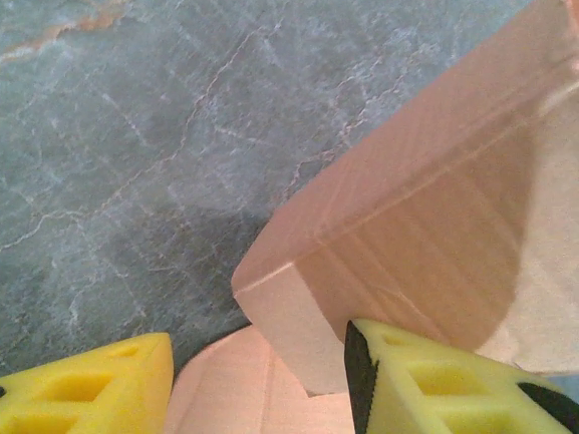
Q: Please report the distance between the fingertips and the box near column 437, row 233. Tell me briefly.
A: The box near column 437, row 233 is 4.7 centimetres away.
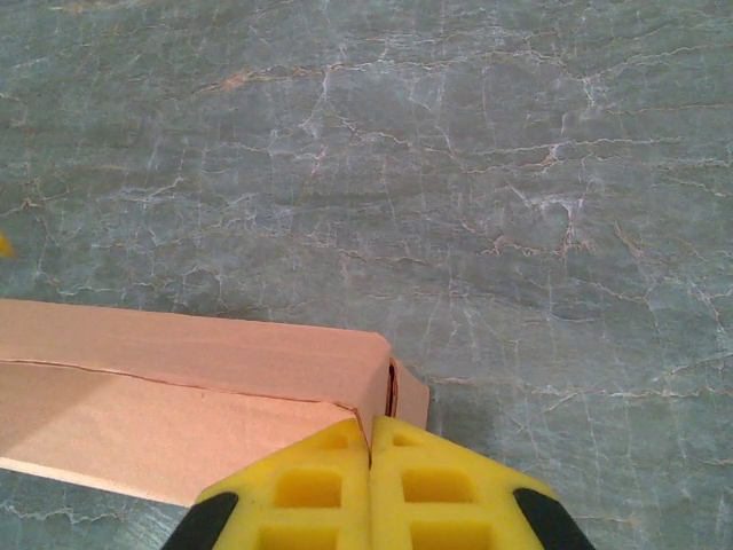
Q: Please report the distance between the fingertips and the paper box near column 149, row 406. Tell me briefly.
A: The paper box near column 149, row 406 is 5.9 centimetres away.
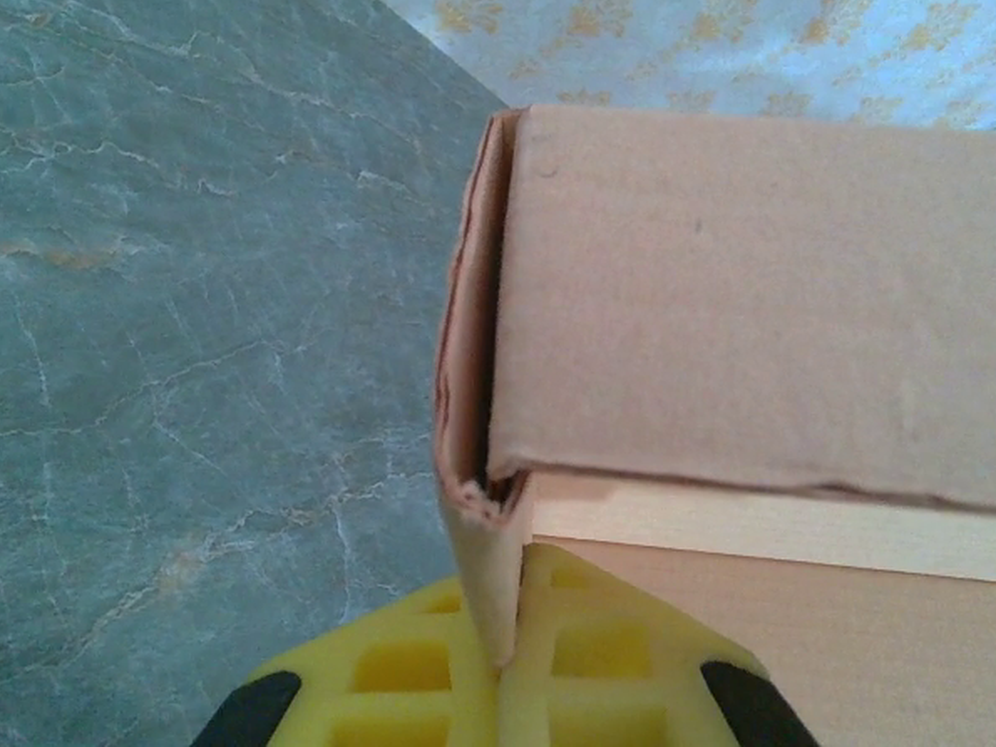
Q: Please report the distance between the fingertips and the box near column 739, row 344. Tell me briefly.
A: The box near column 739, row 344 is 5.7 centimetres away.
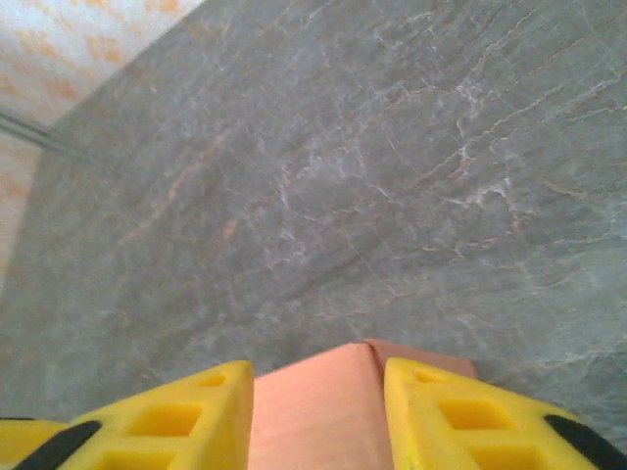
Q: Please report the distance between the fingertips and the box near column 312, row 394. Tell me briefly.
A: The box near column 312, row 394 is 3.2 centimetres away.
